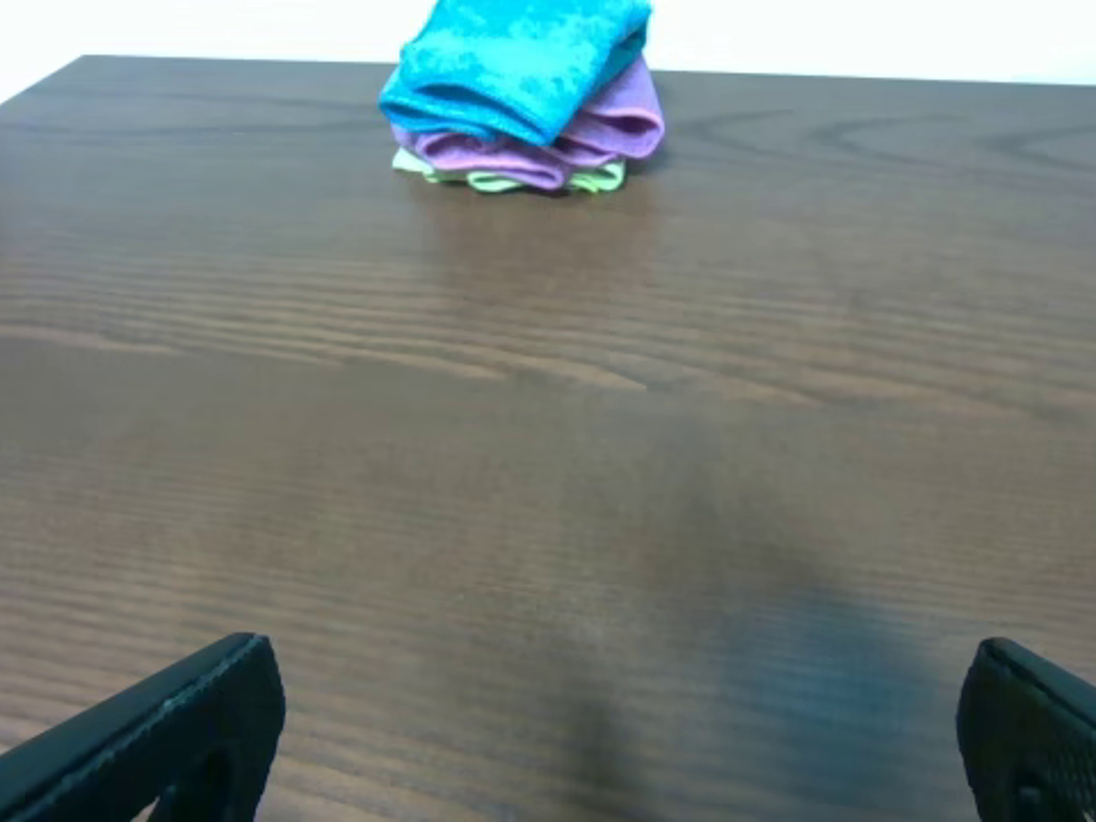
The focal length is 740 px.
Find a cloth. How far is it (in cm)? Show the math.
Position in the image: (510, 60)
Endpoints: (393, 73), (619, 73)
Size in pixels = 619 − 393 = 226 px
Real size ≈ 12.5 cm
Depth = focal length × real size ÷ size in pixels = 740 × 12.5 ÷ 226 = 40.9 cm
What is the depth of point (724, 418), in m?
0.308
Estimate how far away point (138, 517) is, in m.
0.279
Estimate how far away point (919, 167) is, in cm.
45.1
